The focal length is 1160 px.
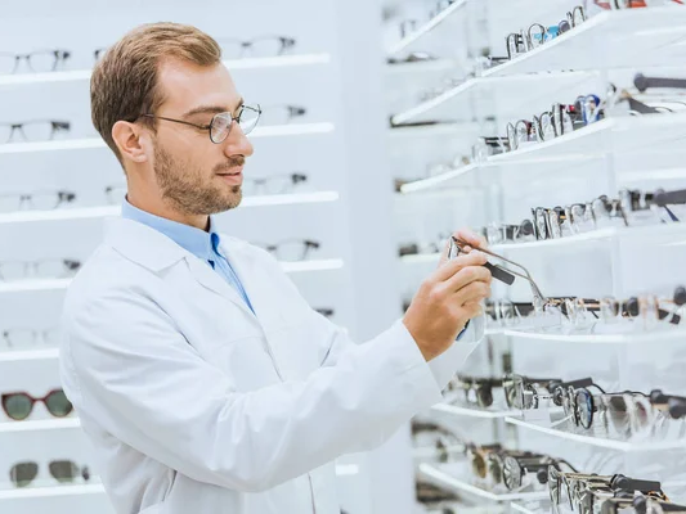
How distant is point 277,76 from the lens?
6.52 m

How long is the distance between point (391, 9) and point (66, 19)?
6.22 feet

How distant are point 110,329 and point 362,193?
11.7 feet

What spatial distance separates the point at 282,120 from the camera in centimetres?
629

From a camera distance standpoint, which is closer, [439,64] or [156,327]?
[156,327]

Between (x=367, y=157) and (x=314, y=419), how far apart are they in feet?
12.4

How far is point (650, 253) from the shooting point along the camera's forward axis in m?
3.09

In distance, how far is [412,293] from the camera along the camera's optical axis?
577 centimetres

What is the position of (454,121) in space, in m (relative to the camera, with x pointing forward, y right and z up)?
(5.05, 0.49, 0.59)

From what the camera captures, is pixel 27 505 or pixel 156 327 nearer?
pixel 156 327

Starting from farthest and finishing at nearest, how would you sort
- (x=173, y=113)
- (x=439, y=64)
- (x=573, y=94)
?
(x=439, y=64), (x=573, y=94), (x=173, y=113)

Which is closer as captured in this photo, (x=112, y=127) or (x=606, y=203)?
(x=112, y=127)

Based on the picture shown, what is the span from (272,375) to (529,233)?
159cm

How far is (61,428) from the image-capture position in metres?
6.48

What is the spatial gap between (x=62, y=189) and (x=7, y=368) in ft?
3.40

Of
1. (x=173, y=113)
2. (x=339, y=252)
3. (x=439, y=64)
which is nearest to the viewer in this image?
(x=173, y=113)

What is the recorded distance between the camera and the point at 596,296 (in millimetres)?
3466

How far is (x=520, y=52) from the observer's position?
12.6 feet

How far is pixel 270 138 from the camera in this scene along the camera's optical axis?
6.50 m

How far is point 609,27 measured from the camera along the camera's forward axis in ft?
9.99

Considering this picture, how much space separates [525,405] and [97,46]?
357 centimetres

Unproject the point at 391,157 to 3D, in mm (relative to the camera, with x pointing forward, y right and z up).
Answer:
(5787, 244, 497)

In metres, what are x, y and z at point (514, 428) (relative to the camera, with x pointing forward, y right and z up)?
(4.68, 0.69, -0.69)
